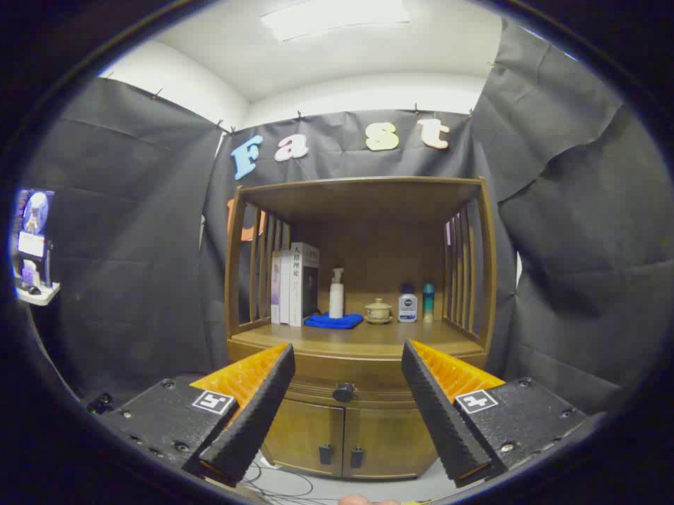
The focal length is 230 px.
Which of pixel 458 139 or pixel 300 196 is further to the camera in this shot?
pixel 458 139

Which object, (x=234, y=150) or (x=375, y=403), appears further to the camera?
(x=234, y=150)

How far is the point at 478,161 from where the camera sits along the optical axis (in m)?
0.964

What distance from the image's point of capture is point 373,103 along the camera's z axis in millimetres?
1310

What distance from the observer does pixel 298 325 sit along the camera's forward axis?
1.962 ft

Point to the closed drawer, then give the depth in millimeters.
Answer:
[345, 372], 351 millimeters

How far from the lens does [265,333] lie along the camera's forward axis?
1.584 ft

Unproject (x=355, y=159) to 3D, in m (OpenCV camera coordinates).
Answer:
(0.097, -0.601, 1.171)

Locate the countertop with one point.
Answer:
[380,337]

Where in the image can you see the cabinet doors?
[351,440]

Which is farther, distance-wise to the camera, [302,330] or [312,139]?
[312,139]

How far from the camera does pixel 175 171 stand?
0.978m

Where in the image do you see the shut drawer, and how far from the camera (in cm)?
(316, 372), 36.0 cm

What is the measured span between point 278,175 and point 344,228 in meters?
0.765

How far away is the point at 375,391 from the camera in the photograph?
1.088ft

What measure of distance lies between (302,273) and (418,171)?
89.1 centimetres

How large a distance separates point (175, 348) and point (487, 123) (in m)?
2.269

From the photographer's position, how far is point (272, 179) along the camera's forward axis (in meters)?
1.275

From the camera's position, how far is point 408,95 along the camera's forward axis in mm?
1239

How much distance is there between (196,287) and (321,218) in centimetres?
99.3

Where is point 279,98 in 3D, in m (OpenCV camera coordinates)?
(-0.574, -1.670, 1.589)
